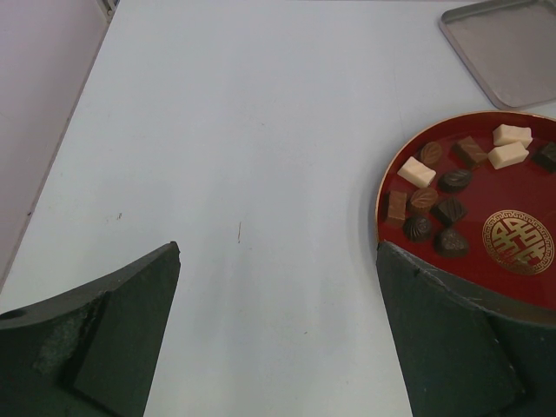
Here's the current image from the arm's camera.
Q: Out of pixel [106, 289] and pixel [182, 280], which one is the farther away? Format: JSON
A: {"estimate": "pixel [182, 280]"}
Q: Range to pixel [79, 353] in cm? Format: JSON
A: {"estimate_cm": 7.7}
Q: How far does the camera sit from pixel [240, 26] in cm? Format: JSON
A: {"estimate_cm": 50.6}
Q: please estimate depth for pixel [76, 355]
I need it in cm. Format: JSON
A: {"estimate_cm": 7.6}
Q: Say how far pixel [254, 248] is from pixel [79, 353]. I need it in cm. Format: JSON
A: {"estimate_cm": 28.3}
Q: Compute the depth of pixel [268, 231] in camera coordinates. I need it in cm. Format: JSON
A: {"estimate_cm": 36.7}
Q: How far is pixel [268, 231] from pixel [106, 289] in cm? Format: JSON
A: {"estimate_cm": 27.5}
